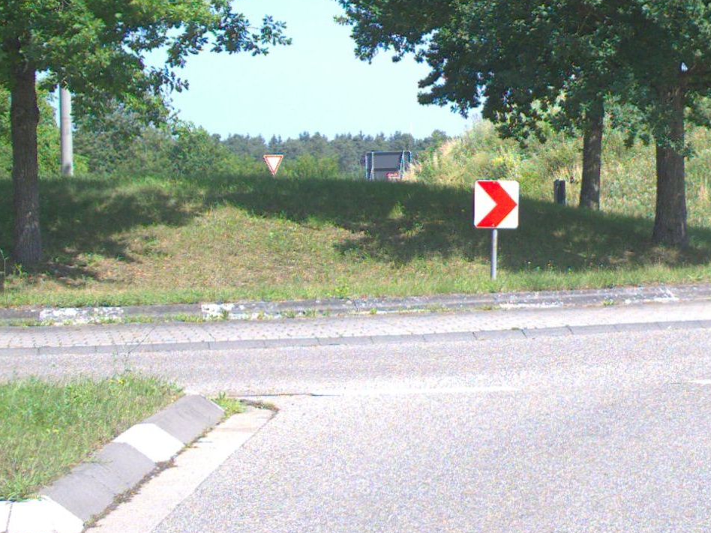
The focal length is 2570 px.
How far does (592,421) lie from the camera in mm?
16726

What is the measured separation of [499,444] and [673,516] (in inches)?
123

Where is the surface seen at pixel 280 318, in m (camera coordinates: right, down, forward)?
(-0.73, 0.50, 24.85)

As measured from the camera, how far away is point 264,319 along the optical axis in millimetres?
24737

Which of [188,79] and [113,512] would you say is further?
[188,79]

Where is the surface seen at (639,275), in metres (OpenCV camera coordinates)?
(3.05, 0.09, 27.47)

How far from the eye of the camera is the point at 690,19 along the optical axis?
95.6ft

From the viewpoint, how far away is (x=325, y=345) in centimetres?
2307

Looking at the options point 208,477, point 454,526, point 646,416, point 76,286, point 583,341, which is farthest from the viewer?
point 76,286

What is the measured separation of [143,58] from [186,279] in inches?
101

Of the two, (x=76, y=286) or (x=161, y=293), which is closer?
(x=161, y=293)

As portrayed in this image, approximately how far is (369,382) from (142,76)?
8194 millimetres

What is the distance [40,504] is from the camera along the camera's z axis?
458 inches

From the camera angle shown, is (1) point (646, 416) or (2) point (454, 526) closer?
(2) point (454, 526)

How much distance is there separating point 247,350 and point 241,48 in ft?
24.6

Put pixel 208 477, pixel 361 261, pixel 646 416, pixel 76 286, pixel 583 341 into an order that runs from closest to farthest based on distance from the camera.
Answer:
pixel 208 477, pixel 646 416, pixel 583 341, pixel 76 286, pixel 361 261

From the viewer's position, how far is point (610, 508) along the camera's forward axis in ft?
41.0

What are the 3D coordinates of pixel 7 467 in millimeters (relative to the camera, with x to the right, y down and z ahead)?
(-1713, 983, 12755)

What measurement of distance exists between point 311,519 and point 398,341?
11.1m

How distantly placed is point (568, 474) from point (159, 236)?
15840mm

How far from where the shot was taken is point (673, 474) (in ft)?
45.6

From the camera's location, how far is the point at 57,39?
82.7ft

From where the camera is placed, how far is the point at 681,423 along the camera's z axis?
16444 millimetres
